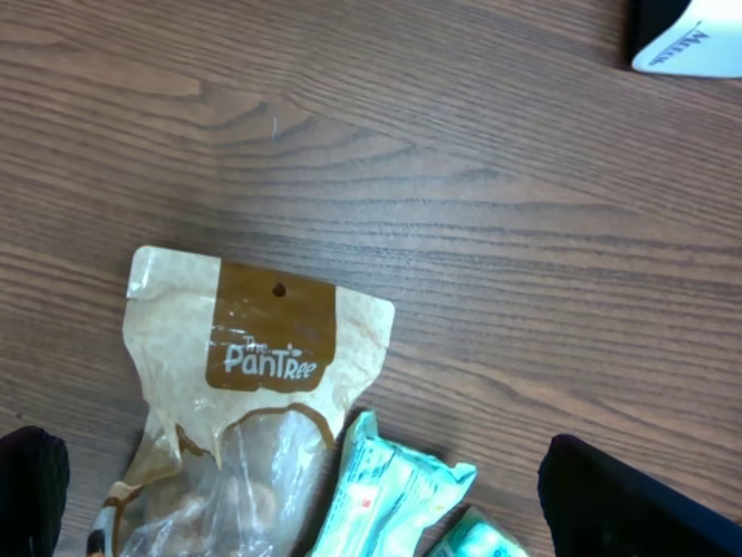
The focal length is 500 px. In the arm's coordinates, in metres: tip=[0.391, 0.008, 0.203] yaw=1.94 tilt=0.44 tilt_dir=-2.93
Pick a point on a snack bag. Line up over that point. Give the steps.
Snack bag: at (257, 342)
Spot straight below the gripper: (272, 341)
Offset right in the picture ≈ -0.008 m
Offset up in the picture ≈ -0.001 m
Picture right, in the arm's axes = (cos(yaw), sin(yaw)) = (cos(1.94), sin(1.94)) = (-0.361, 0.933)
Picture up, in the arm's axes = (-sin(yaw), cos(yaw)) = (-0.933, -0.361)
Move = offset right × picture right + offset up × picture up = -0.008 × (-0.361, 0.933) + (-0.001) × (-0.933, -0.361) = (0.004, -0.007) m
Goal = tip + move = (0.391, 0.008) + (0.004, -0.007) = (0.395, 0.001) m
Distance to move = √(0.004² + (-0.007)²) = 0.008 m
Lined up before moving (within 0.02 m)? 0.008 < 0.02, so yes
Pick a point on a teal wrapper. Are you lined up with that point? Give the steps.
Teal wrapper: at (398, 489)
Spot straight below the gripper: (272, 341)
Offset right in the picture ≈ 0.070 m
Offset up in the picture ≈ -0.085 m
Picture right, in the arm's axes = (cos(yaw), sin(yaw)) = (cos(1.94), sin(1.94)) = (-0.361, 0.933)
Picture up, in the arm's axes = (-sin(yaw), cos(yaw)) = (-0.933, -0.361)
Move = offset right × picture right + offset up × picture up = 0.070 × (-0.361, 0.933) + (-0.085) × (-0.933, -0.361) = (0.054, 0.096) m
Goal = tip + move = (0.391, 0.008) + (0.054, 0.096) = (0.445, 0.104) m
Distance to move = √(0.054² + 0.096²) = 0.110 m
Lined up (within 0.02 m)? 0.110 ≥ 0.02, so no
